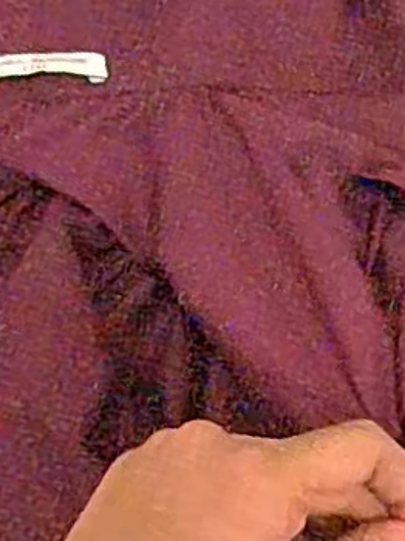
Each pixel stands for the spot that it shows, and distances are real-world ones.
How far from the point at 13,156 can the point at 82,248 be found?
6.6 centimetres

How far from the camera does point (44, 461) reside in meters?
0.380

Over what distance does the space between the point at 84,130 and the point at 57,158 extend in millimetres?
19

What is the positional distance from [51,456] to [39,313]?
6.2cm

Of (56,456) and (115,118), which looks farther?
(115,118)

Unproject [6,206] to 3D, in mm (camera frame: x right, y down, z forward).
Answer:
(-89, -30, 436)

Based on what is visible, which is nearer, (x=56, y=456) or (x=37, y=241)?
(x=56, y=456)

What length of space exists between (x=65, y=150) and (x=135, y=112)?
0.129ft

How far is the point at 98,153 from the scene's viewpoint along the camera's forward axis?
0.444 metres

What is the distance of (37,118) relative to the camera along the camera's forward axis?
45.7cm

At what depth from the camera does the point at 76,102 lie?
0.460 metres

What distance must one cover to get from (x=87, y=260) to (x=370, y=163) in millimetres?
141

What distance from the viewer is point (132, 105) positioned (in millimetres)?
460

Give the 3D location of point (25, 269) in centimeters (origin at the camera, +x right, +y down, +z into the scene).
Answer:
(-7.7, -0.1, 41.6)

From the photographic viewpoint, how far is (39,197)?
1.439ft

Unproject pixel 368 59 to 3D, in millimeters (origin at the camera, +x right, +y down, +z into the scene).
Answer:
(97, -124, 524)

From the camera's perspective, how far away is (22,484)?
0.379 meters

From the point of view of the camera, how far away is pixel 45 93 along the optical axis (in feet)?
1.516

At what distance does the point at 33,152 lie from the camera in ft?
1.477

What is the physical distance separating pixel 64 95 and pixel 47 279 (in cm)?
10.3
